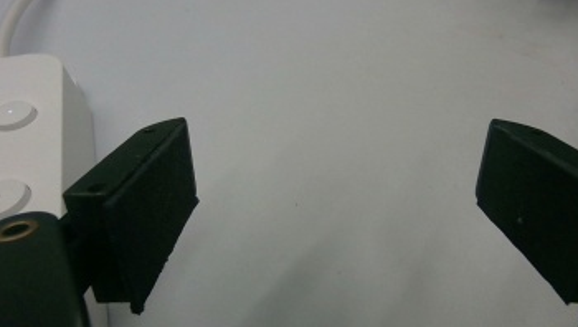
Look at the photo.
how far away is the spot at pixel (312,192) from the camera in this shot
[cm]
About 15.9cm from the camera.

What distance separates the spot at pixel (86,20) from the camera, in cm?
The camera is 26.7cm from the spot at pixel (86,20).

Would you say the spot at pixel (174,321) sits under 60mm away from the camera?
no

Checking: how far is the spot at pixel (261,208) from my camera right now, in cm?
Maybe 15.4cm.

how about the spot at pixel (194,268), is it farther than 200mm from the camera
no

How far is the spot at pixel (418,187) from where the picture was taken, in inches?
Somewhere near 6.3in.

